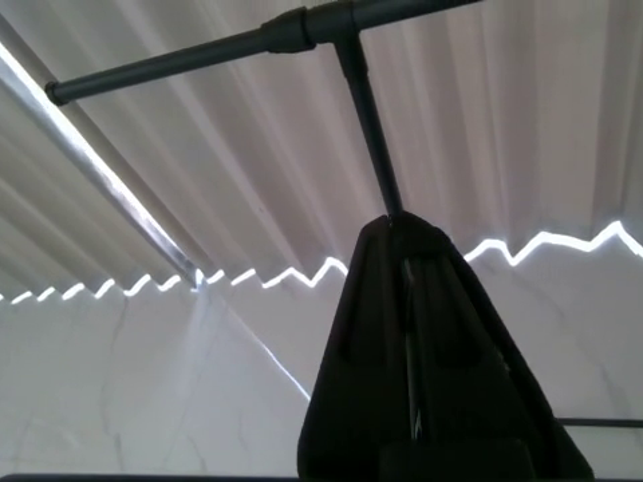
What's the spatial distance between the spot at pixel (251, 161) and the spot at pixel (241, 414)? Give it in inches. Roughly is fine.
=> 31 in.
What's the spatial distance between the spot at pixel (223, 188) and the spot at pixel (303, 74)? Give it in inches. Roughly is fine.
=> 20 in.
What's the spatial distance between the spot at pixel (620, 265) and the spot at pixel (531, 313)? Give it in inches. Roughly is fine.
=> 12 in.
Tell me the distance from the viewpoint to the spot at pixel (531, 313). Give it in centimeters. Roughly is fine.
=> 127 cm.
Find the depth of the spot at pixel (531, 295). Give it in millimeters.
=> 1304 mm.
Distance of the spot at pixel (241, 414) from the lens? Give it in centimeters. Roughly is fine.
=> 140 cm.
